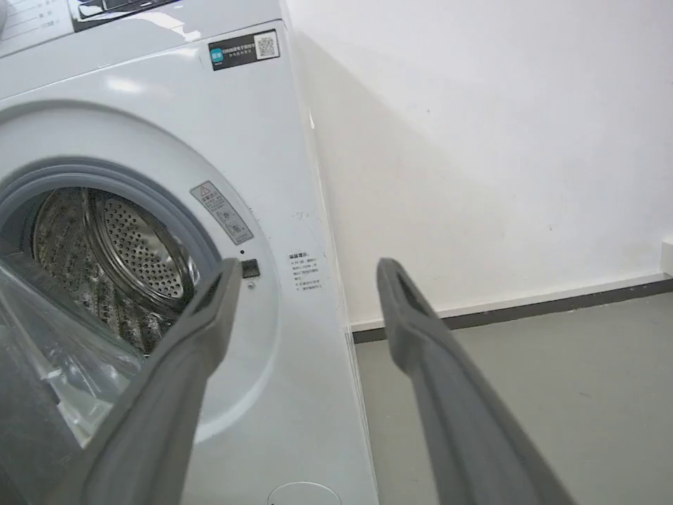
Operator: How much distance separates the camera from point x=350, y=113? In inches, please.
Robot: 31.7 inches, roughly.
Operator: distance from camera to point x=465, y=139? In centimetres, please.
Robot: Around 83.9 centimetres.
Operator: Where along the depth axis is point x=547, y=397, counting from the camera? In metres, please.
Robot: It's 0.755 metres away.
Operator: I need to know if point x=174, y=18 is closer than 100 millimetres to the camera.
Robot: no
